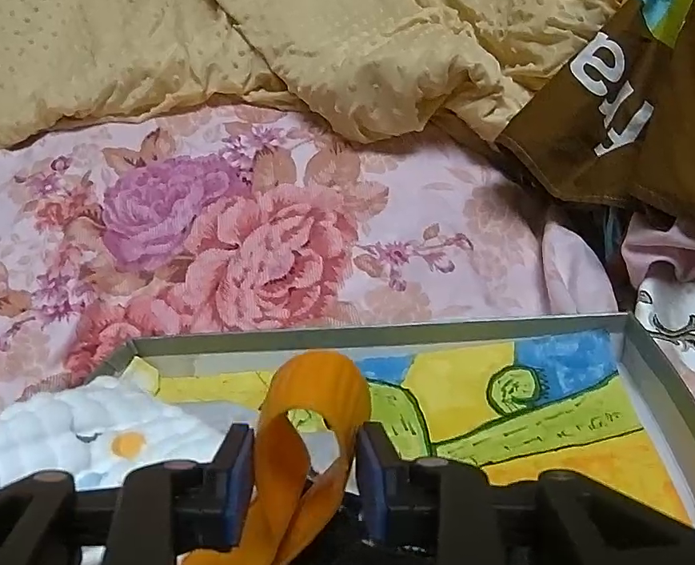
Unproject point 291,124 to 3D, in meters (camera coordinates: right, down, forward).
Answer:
(-0.052, -0.151, 0.550)

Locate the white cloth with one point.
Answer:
(57, 437)

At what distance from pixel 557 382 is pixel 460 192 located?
0.746ft

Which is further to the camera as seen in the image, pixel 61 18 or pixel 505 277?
pixel 61 18

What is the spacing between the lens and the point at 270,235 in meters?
0.477

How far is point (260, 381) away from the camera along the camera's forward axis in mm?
383

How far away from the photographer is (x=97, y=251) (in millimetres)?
451

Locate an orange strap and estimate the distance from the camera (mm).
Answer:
(317, 393), 145 mm

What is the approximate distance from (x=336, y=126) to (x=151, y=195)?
17.8cm

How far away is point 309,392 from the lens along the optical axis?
0.145 metres

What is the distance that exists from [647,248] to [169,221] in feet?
1.252

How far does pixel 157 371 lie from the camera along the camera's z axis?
0.393 m

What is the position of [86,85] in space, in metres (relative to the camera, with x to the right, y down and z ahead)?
(-0.258, -0.200, 0.531)

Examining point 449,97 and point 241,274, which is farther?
point 449,97

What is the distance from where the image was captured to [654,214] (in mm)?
393

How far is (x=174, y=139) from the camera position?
54.0cm

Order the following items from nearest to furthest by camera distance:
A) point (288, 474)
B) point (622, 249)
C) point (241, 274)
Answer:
point (288, 474)
point (622, 249)
point (241, 274)

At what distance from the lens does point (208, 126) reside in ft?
1.794

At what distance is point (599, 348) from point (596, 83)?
225mm
